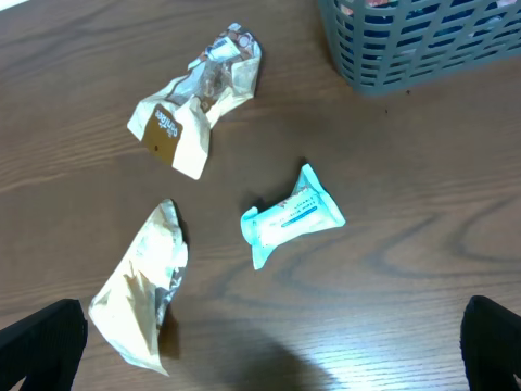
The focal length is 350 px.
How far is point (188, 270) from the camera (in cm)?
47.4
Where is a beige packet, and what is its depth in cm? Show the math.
Position in the image: (134, 298)
Edges: (125, 360), (150, 215)
Apparent size = √((150 − 125)² + (360 − 215)²) = 147 px
True size ≈ 18.0 cm
Distance from the camera = focal length × true size / apparent size = 350 × 18.0 / 147 = 42.9 cm
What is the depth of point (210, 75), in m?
0.492
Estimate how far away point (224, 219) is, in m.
0.478
